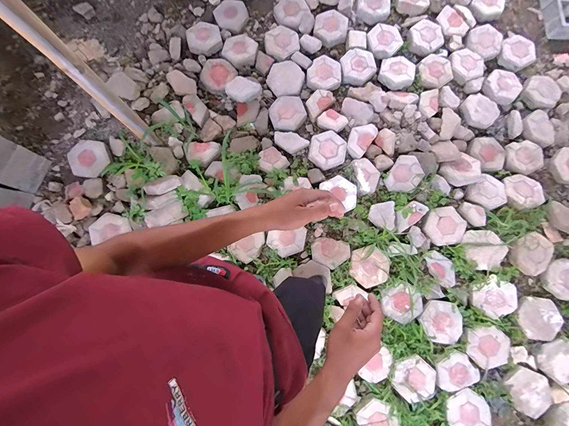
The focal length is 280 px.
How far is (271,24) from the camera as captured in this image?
1.70m

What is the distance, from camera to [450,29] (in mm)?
1673

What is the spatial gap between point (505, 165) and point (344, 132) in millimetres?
909

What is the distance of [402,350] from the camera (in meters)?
1.35

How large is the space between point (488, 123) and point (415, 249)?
2.920ft

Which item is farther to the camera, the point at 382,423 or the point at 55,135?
the point at 55,135

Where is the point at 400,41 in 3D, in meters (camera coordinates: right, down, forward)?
(0.693, -1.022, 1.637)

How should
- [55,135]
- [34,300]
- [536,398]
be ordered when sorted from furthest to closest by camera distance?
[55,135]
[536,398]
[34,300]

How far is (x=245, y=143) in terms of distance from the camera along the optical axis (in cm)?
155.1

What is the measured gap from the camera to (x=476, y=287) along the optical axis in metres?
1.36

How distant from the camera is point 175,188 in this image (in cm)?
141.7

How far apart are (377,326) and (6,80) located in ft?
7.56

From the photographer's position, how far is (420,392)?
1313mm

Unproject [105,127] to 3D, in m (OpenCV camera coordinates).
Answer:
(-0.999, -0.480, 1.539)

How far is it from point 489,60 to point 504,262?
122.8 cm

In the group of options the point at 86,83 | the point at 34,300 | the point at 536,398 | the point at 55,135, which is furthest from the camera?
the point at 55,135

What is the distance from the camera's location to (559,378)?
1.28 meters

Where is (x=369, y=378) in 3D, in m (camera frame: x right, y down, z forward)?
(0.410, 0.797, 1.321)

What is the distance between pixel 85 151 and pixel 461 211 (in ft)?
6.66

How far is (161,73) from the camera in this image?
161.7cm

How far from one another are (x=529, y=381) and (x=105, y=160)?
238.1cm

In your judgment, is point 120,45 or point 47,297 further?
point 120,45

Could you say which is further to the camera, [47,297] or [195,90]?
[195,90]
